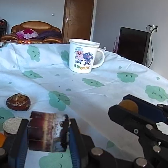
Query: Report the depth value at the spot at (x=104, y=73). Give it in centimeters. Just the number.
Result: 48.6
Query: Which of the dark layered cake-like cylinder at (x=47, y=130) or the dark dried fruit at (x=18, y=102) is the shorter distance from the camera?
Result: dark layered cake-like cylinder
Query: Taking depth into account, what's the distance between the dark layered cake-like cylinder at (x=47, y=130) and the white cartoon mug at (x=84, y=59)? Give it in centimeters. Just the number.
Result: 37.2
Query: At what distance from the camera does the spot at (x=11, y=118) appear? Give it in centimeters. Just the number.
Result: 17.5
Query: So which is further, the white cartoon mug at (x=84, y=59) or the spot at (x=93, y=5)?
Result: spot at (x=93, y=5)
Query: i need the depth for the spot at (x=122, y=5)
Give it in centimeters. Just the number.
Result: 249.3
